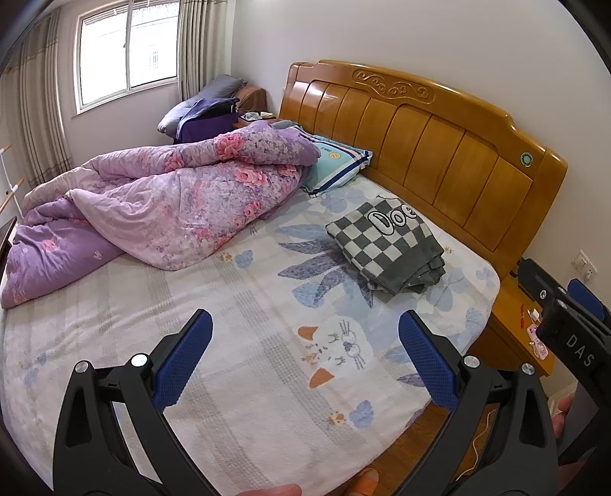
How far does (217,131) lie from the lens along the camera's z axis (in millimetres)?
1757

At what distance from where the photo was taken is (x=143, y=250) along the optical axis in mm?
631

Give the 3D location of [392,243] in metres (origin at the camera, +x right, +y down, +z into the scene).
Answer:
(0.263, -0.003, 0.683)

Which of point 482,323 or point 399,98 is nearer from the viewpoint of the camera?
point 482,323

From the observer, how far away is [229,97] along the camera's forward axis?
1900mm

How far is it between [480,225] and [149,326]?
3.834 feet

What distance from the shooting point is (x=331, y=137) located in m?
1.243

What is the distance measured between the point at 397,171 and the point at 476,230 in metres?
0.447

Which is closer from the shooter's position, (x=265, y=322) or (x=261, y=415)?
(x=261, y=415)

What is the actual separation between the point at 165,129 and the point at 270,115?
3.479 feet

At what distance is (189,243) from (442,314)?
804 millimetres

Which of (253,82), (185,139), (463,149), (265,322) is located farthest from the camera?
(253,82)

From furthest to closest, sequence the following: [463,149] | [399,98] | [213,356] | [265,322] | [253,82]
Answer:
[253,82] > [399,98] > [463,149] > [265,322] > [213,356]

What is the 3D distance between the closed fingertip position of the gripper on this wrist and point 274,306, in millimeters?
483

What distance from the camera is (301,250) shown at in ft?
2.474

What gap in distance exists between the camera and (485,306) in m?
0.616

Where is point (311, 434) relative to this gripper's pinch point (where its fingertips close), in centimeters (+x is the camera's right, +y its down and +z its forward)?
(1.0, 34.9, 22.8)

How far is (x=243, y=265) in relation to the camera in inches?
26.80

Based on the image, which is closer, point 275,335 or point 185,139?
point 275,335

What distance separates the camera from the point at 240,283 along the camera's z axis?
633 millimetres

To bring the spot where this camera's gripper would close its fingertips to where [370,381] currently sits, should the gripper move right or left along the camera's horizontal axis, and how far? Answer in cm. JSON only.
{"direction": "right", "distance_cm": 14.9}

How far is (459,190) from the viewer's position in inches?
30.66

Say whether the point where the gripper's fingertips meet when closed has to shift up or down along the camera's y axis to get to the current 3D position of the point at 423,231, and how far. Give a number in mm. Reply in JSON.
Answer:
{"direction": "up", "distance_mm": 80}

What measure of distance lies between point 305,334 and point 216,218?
1.442 ft

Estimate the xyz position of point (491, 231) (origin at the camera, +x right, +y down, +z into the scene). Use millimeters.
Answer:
(728, -55, 705)

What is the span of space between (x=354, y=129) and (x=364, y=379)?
1125 mm

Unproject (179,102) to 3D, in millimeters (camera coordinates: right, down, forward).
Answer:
(-1505, -1696, 2108)
